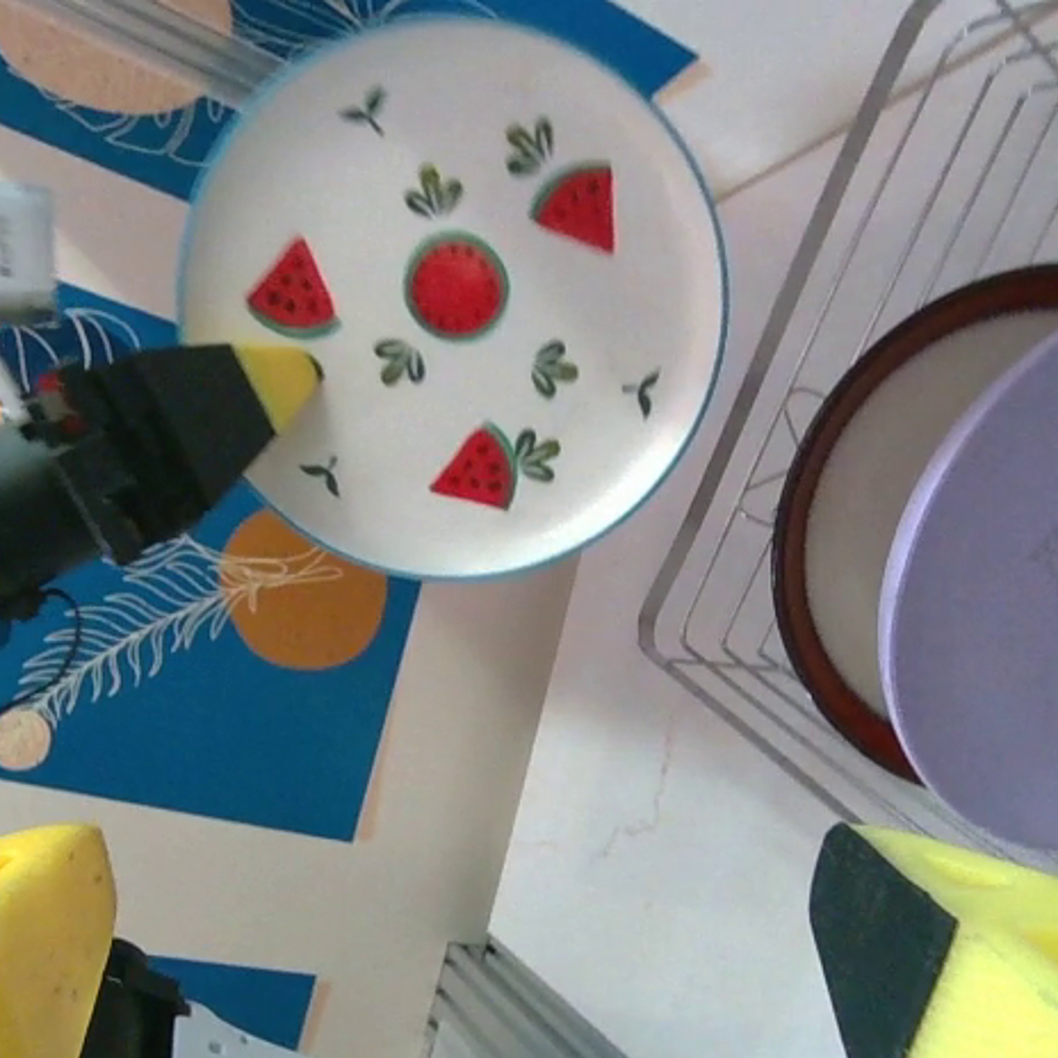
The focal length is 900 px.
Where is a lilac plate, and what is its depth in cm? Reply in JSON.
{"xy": [1034, 609], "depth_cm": 28.6}
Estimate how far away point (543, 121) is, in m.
0.327
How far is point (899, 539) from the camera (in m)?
0.272
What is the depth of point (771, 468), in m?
0.651
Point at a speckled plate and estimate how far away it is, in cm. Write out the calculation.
Location: (450, 206)
Edge pixels: (338, 45), (581, 546)
Size in the image = √((581 - 338)² + (546 - 45)²) = 557 px
Real size ≈ 20.2 cm
Distance from the camera = focal length · real size / size in the image = 900 · 20.2 / 557 = 32.6 cm
